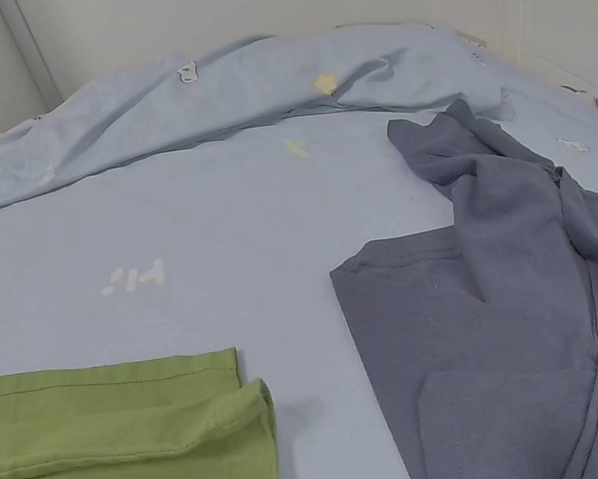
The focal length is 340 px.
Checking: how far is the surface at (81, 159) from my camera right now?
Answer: Approx. 40 cm.
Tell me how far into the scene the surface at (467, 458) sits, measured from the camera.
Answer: Approx. 13 cm.
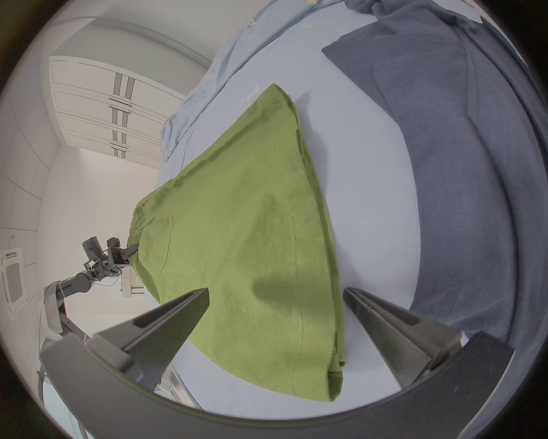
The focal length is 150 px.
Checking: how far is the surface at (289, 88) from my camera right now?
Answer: Approx. 15 cm.
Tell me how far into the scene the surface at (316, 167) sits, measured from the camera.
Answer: Approx. 11 cm.
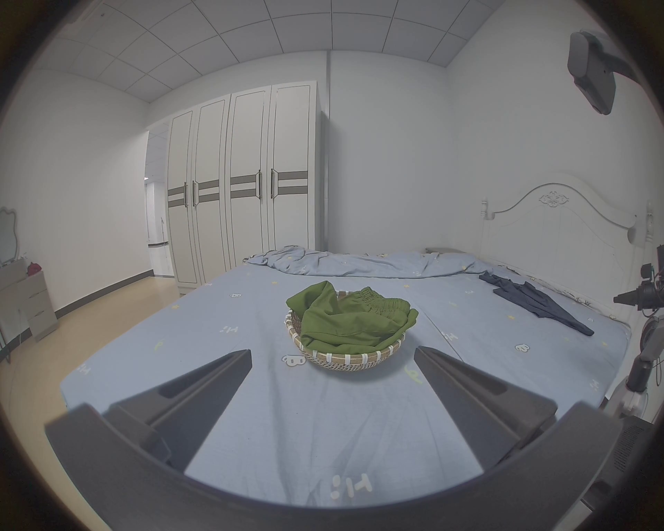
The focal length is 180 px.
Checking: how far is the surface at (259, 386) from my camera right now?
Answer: Approx. 28 cm.
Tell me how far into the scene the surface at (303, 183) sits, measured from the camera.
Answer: Approx. 133 cm.
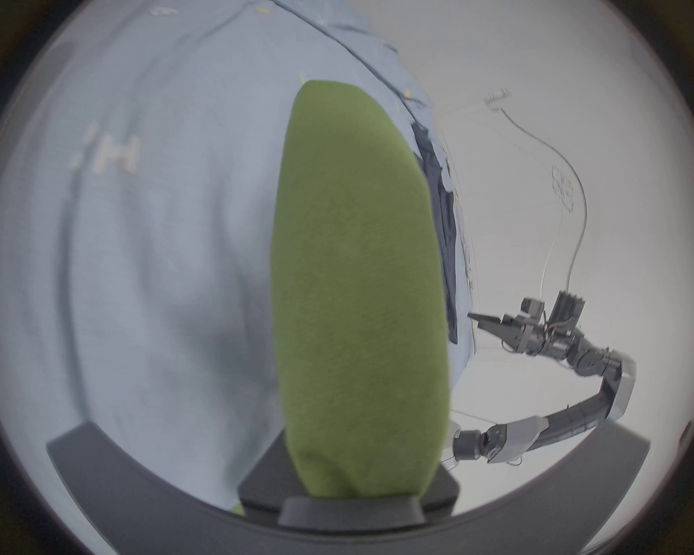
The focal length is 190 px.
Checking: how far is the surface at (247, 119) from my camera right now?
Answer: Approx. 12 cm.
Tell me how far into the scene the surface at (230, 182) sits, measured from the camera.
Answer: Approx. 11 cm.
